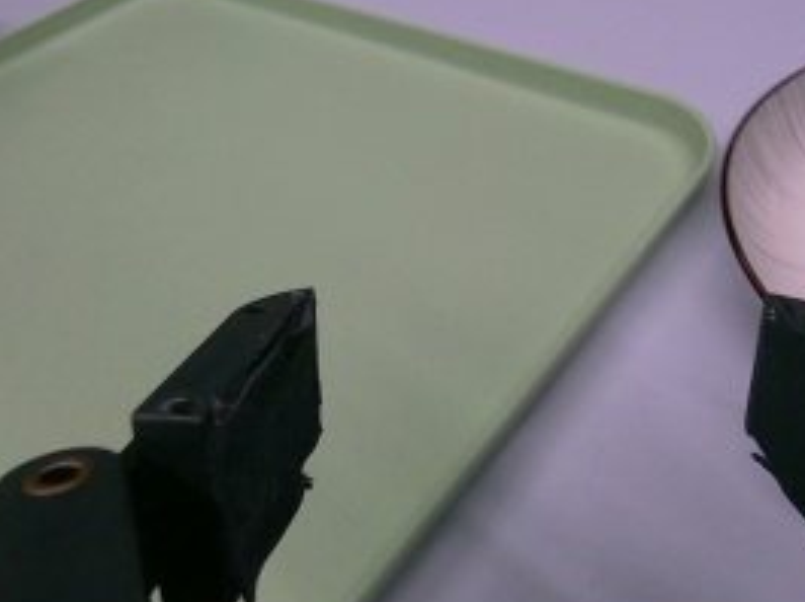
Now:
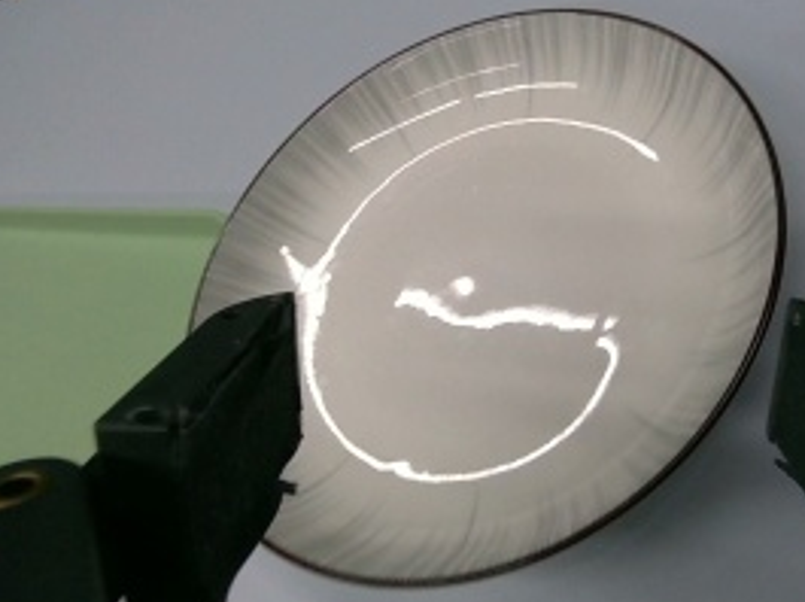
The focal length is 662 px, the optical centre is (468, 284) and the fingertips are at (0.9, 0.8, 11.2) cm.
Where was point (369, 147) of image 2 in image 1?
out of view
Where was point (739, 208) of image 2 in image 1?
out of view
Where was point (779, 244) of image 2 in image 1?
out of view
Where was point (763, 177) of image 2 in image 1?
out of view
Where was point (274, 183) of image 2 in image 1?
[802, 93]
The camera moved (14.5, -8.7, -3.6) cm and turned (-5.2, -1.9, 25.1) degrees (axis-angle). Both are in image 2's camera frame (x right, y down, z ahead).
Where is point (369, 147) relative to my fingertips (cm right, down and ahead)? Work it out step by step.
In image 1: out of view, so can't triangulate
Estimated depth ≈ 24.6 cm
Right of the camera = (x − centre x) × depth / focal length = (369 − 468) × 24.6 / 662 = -3.7 cm
Down from the camera = (y − centre y) × depth / focal length = (147 − 284) × 24.6 / 662 = -5.1 cm
Offset = (right, down, depth) − fingertips = (-3.7, -5.1, 24.6) − (0.9, 0.8, 11.2) = (-4.6, -5.9, 13.4) cm
Would closing now pinch that exact spot? no
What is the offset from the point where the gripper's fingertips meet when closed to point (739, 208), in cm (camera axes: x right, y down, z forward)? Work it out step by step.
In image 1: out of view, so can't triangulate
Estimated depth ≈ 16.9 cm
Right of the camera = (x − centre x) × depth / focal length = (739 − 468) × 16.9 / 662 = 6.9 cm
Down from the camera = (y − centre y) × depth / focal length = (208 − 284) × 16.9 / 662 = -1.9 cm
Offset = (right, down, depth) − fingertips = (6.9, -1.9, 16.9) − (0.9, 0.8, 11.2) = (6.0, -2.7, 5.7) cm
Would closing now pinch that exact spot? no
